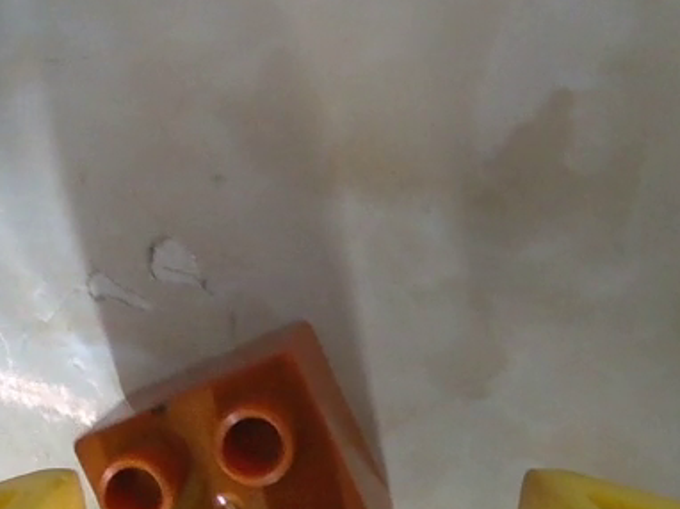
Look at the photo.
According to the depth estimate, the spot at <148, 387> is 104 millimeters from the camera.
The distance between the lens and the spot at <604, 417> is 102 millimeters.
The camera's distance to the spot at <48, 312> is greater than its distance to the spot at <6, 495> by 26 millimeters.
